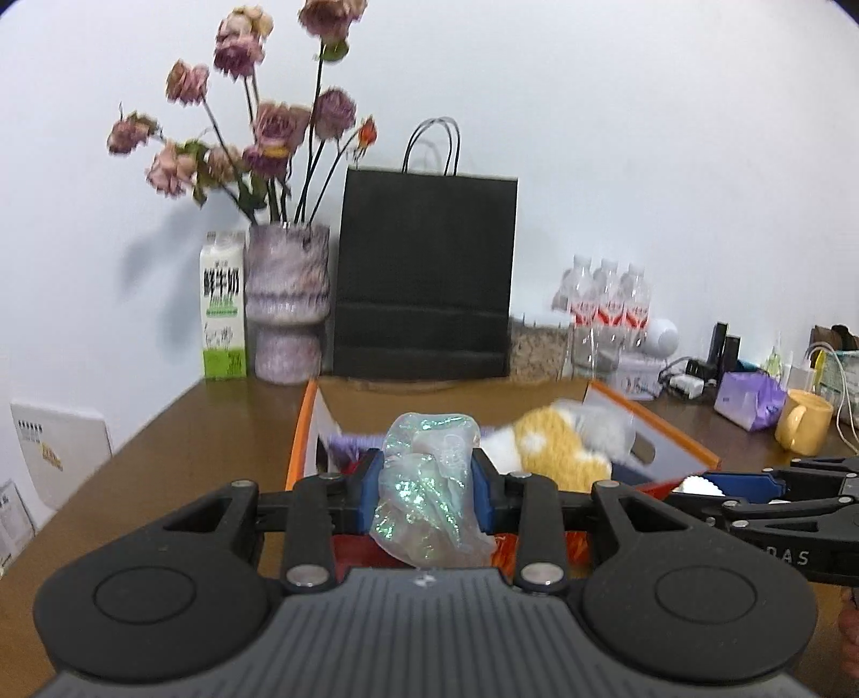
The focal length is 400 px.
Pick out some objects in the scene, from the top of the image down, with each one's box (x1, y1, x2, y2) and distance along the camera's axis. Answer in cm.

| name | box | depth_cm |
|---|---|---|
| dried rose | [214, 34, 265, 81] | 32.5 |
| dried rose | [166, 60, 209, 105] | 36.8 |
| dried rose | [315, 88, 356, 141] | 42.4 |
| dried rose | [253, 101, 311, 156] | 39.5 |
| dried rose | [107, 116, 152, 155] | 37.6 |
| dried rose | [147, 141, 196, 197] | 38.4 |
| dried rose | [242, 144, 289, 179] | 42.2 |
| dried rose | [206, 145, 245, 184] | 49.7 |
| marbled flower vase | [245, 223, 330, 384] | 53.5 |
| milk carton | [200, 232, 246, 379] | 54.5 |
| clear water bottle | [562, 255, 598, 378] | 65.8 |
| clear water bottle | [594, 259, 625, 380] | 65.9 |
| clear water bottle | [623, 264, 651, 351] | 67.5 |
| purple tissue pack | [714, 373, 787, 432] | 47.4 |
| yellow plush toy | [482, 407, 611, 492] | 28.8 |

